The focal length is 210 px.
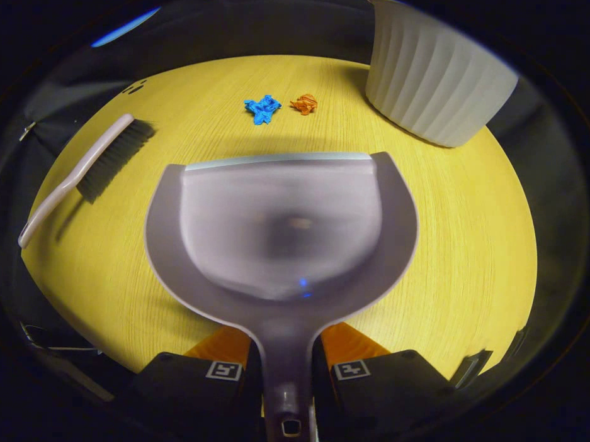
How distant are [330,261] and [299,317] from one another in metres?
0.057

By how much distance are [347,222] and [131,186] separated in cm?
24.6

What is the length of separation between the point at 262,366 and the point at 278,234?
110 mm

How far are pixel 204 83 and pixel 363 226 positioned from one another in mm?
407

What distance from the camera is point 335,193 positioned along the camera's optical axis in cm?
16.8

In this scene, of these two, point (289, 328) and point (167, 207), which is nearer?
point (289, 328)

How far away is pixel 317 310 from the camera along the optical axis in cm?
12.2

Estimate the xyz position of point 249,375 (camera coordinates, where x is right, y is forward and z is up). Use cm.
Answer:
(-1.9, 6.2, -7.8)

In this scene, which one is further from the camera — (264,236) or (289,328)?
(264,236)

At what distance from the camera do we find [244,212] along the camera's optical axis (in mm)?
165

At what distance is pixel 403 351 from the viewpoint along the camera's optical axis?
6.5 cm

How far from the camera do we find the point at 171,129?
21.9 centimetres

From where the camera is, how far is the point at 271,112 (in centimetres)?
21.6

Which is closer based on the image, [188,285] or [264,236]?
[188,285]

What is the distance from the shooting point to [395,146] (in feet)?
0.682

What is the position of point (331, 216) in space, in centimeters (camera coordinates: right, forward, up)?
(3.0, 16.4, 0.4)

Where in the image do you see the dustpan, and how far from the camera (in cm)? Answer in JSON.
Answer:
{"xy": [282, 227], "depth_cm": 16.2}

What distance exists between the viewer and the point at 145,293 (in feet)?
0.444
